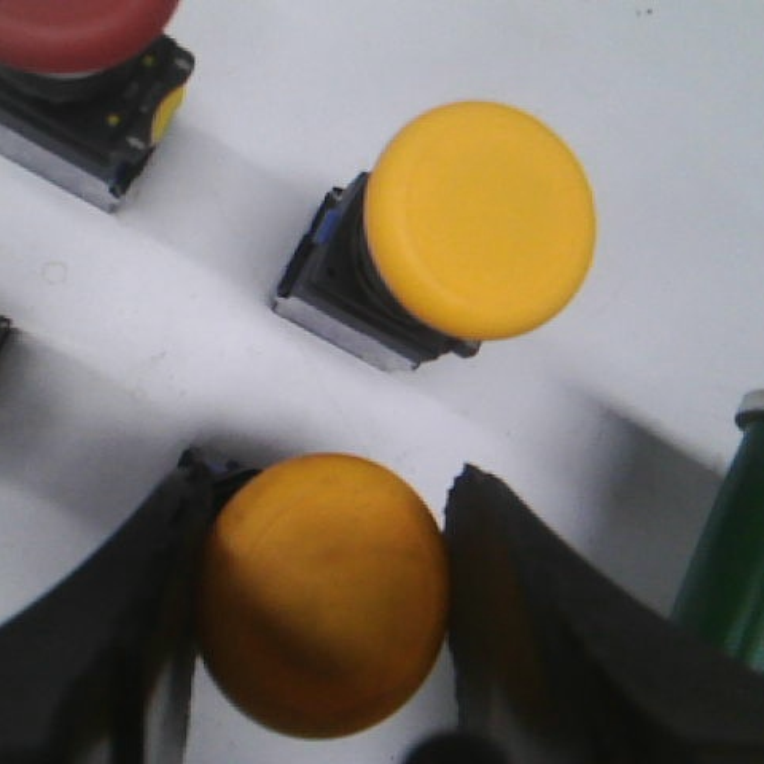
The side of the image the green cylinder must move toward to reach the yellow button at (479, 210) is the left.
In this shot, the vertical image direction of the yellow button with respect to the green cylinder is up.
